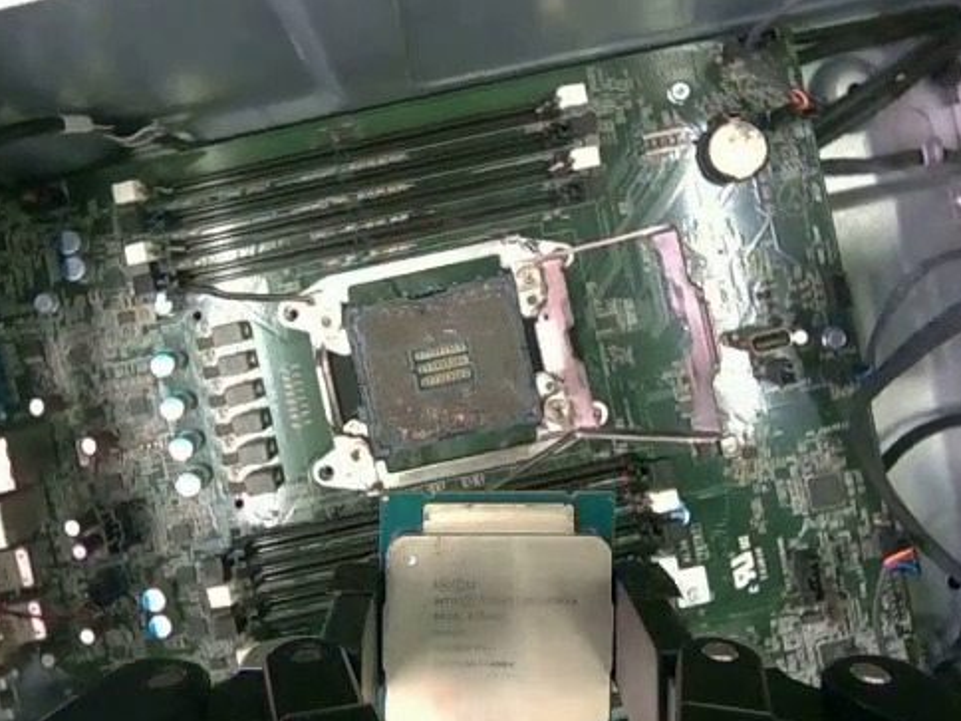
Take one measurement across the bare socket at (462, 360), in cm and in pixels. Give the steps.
True size ≈ 8.6 cm
Edge pixels: (323, 390), (570, 338)
Size in the image = √((570 − 323)² + (390 − 338)²) = 252 px
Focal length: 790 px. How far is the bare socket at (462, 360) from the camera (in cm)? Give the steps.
Distance = focal length × true size ÷ size in the image = 790 × 8.6 ÷ 252 = 27.0 cm
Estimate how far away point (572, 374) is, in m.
0.261
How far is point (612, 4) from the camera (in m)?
0.222
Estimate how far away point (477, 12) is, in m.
0.206
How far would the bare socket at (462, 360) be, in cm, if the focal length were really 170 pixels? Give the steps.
Distance = focal length × true size ÷ size in the image = 170 × 8.6 ÷ 252 = 5.8 cm
